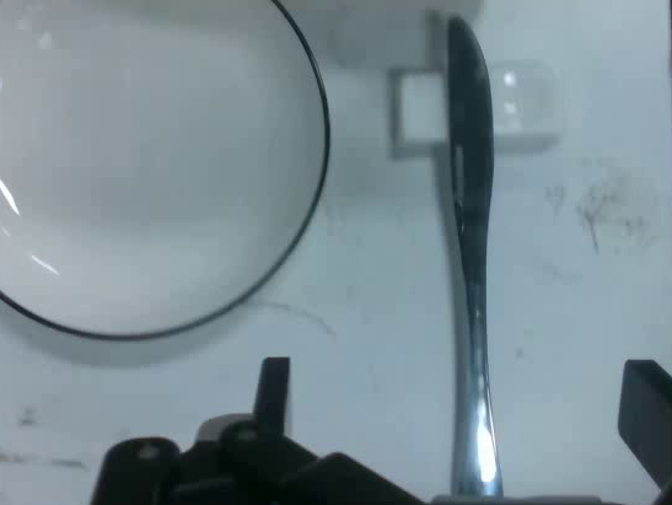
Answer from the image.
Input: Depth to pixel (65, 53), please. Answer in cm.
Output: The camera is 34.8 cm from pixel (65, 53).
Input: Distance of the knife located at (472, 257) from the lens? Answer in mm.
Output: That's 332 mm.
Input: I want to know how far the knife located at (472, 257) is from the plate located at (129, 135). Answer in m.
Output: 0.167 m
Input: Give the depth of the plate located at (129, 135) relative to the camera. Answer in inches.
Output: The depth is 13.6 in.
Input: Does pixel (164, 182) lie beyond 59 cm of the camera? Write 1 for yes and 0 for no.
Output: 0
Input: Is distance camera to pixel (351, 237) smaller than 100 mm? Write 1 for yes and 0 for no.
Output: 0
